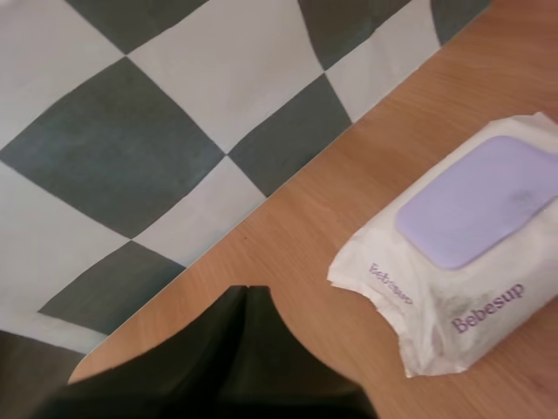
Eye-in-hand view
Tell me the distance between the camera and point 480,388. [millimetres] 242 mm
Nearer to camera: point 248,185, or point 17,232? Point 17,232
Based on this photo, what's the distance between point 248,185 and point 165,55? [millimetres] 183 mm
